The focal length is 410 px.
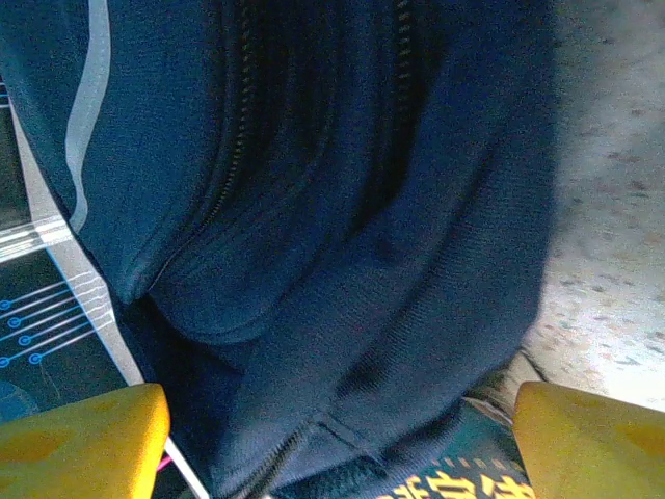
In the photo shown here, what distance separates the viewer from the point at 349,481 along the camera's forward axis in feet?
0.365

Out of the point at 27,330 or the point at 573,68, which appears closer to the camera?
the point at 573,68

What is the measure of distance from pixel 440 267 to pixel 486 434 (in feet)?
0.252

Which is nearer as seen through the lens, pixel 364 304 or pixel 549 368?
pixel 364 304

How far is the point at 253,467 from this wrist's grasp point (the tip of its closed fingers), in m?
0.030

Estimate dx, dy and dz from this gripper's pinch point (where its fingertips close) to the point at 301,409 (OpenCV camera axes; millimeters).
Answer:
(-9, 1, 1)

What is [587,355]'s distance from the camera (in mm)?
118

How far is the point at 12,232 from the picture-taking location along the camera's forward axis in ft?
2.328

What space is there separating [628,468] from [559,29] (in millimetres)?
90

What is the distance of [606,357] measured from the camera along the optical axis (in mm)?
114

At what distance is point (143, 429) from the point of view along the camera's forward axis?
8.3 centimetres

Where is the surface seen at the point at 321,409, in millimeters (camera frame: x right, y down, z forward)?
(-3, 36, 95)

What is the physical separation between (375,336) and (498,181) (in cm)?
4.0

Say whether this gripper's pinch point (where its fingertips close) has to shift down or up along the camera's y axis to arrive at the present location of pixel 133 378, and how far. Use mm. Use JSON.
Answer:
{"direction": "down", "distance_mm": 168}

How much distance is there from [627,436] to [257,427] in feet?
0.242

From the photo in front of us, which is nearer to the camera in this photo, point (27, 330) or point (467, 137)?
point (467, 137)

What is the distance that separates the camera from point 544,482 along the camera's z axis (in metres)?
0.080

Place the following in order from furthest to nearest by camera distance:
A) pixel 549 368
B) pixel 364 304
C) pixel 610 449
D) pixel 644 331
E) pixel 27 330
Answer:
pixel 27 330, pixel 549 368, pixel 644 331, pixel 364 304, pixel 610 449

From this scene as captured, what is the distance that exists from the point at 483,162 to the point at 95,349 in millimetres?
812

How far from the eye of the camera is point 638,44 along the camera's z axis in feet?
0.277

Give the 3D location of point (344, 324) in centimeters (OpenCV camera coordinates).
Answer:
(0.2, 1.5, 8.5)

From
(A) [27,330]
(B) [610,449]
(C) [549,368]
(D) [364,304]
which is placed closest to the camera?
(B) [610,449]

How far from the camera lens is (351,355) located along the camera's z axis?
88 millimetres

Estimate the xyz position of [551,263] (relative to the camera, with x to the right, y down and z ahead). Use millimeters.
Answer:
(62, 3, 115)

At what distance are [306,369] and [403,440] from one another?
37 millimetres

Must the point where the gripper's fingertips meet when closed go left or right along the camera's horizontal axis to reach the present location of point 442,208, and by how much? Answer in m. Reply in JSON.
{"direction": "right", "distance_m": 0.020}

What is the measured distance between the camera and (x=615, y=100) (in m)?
0.091
